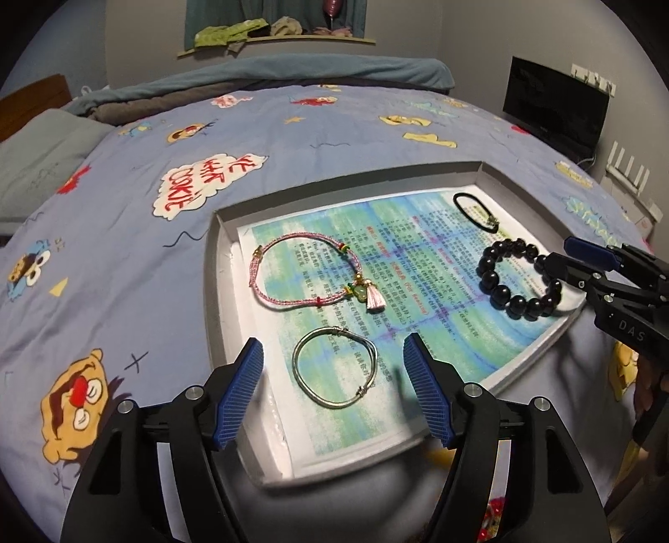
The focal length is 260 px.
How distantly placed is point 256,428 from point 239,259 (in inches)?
4.89

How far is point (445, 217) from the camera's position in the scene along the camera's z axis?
0.219 m

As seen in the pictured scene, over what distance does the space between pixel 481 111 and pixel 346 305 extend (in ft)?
3.420

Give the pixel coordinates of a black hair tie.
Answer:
(477, 211)

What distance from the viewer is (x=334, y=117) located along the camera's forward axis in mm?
460

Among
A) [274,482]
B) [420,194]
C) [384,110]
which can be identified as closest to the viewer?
[274,482]

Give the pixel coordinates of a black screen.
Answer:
(552, 109)

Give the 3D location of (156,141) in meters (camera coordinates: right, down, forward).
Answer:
(-0.402, -0.305, 0.420)

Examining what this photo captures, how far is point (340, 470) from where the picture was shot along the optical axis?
7.6 centimetres

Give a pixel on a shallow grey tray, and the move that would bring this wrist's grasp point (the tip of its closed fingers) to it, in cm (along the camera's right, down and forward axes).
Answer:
(218, 288), offset (-7.2, -2.7, 1.9)

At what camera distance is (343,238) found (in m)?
0.202

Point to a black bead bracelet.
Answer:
[519,280]

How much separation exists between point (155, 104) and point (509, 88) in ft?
6.381

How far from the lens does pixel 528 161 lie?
0.389 meters

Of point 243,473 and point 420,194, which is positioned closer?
point 243,473

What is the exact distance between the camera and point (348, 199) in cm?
22.5

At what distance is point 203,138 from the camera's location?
0.397m

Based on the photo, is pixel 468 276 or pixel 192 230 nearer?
pixel 468 276

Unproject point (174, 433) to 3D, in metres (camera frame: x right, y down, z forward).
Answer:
(-0.046, 0.045, 0.053)

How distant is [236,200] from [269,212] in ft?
0.214

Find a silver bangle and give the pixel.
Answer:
(335, 372)

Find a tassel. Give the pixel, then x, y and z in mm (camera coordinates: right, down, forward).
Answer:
[375, 298], at (26, 14, 162)

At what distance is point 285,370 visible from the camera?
13.3cm
